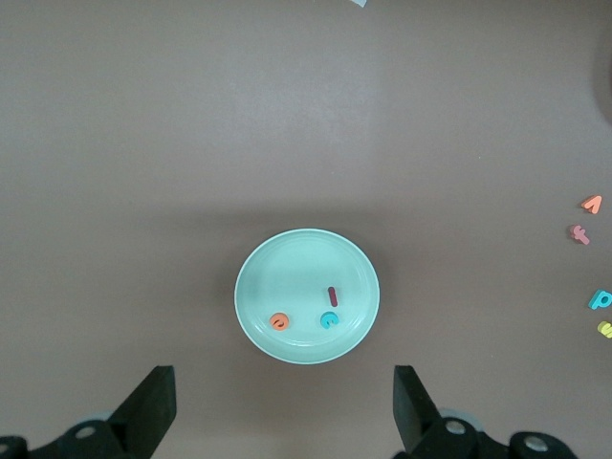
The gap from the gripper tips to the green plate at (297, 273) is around 0.354 meters.
